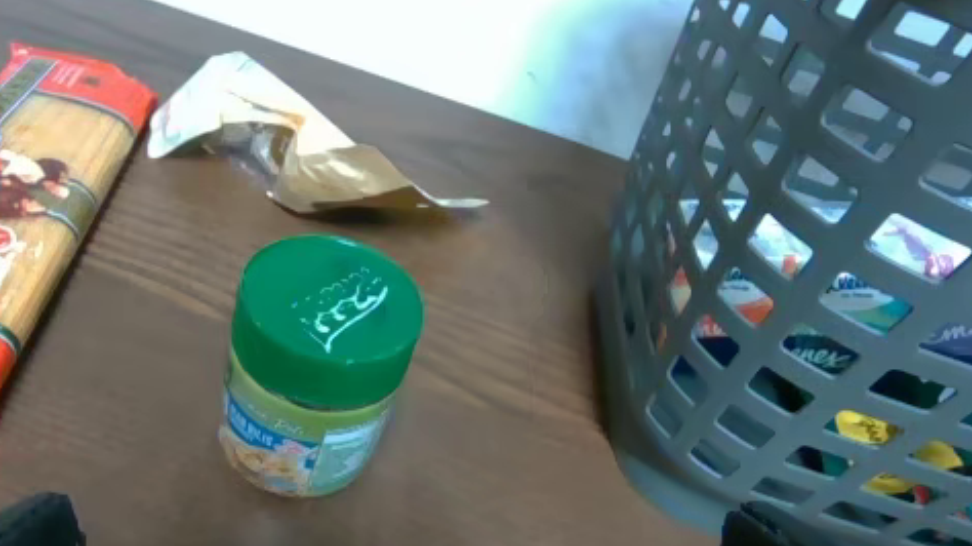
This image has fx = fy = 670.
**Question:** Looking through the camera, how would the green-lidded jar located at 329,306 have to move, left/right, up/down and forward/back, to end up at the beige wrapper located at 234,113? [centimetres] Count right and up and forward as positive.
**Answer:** -7.7, +11.6, +18.0

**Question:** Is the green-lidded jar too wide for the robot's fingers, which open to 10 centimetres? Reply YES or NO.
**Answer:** NO.

